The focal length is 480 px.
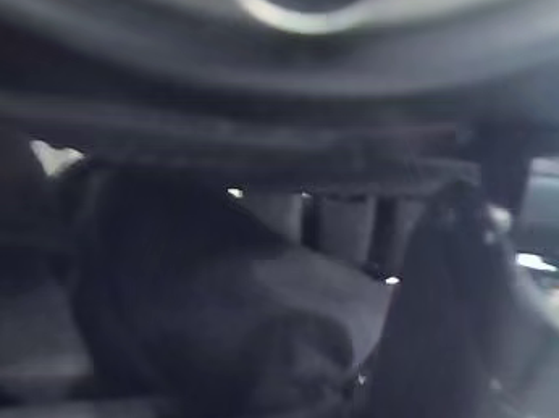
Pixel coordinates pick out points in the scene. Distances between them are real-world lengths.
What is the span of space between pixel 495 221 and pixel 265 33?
30 millimetres

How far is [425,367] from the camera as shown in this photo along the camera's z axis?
5.7 cm

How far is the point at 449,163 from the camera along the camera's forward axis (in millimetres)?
61

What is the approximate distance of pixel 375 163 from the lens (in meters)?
0.065

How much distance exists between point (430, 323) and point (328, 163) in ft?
0.085

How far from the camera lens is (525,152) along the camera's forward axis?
0.175ft

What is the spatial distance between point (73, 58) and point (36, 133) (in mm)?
17

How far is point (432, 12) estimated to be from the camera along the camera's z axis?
0.153 ft

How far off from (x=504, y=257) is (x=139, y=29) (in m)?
0.041

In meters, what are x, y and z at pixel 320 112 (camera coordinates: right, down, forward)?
(0.005, -0.011, 0.056)

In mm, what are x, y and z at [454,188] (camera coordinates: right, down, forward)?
(22, -3, 59)

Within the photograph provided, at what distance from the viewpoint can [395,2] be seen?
0.153ft

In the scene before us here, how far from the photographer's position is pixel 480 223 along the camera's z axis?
0.052 metres

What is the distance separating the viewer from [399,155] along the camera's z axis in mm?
62

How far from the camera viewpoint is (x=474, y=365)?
4.9 cm

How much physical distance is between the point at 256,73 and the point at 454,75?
0.020 m

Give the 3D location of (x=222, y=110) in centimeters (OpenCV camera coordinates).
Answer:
(-0.6, -1.1, 5.7)
